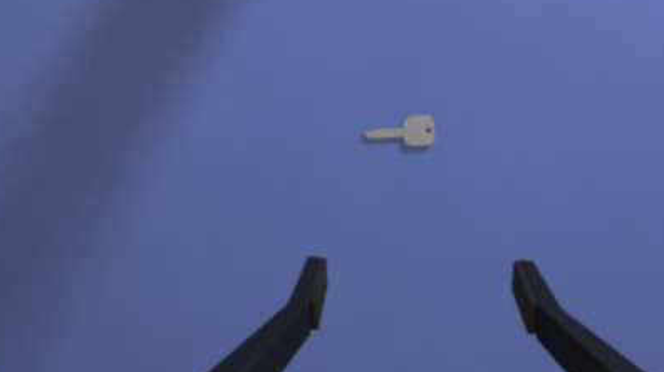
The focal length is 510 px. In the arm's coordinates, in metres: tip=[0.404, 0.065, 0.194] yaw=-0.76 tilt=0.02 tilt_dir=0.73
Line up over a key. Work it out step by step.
Key: pixel (409, 131)
Spot straight below the gripper: (405, 121)
Offset right in the image: about 0.003 m
Offset up in the image: about -0.006 m
Image right, in the arm's axes = (cos(yaw), sin(yaw)) = (cos(-0.76), sin(-0.76)) = (0.725, -0.689)
Image up, in the arm's axes = (-sin(yaw), cos(yaw)) = (0.689, 0.725)
Move = offset right * image right + offset up * image up = 0.003 * (0.725, -0.689) + (-0.006) * (0.689, 0.725) = (-0.002, -0.006) m
New position = tip + move = (0.404, 0.065) + (-0.002, -0.006) = (0.402, 0.059) m
Length of the move = sqrt((-0.002)^2 + (-0.006)^2) = 0.006 m
Lined up before the move (within 0.02 m)? 0.006 < 0.02, so yes
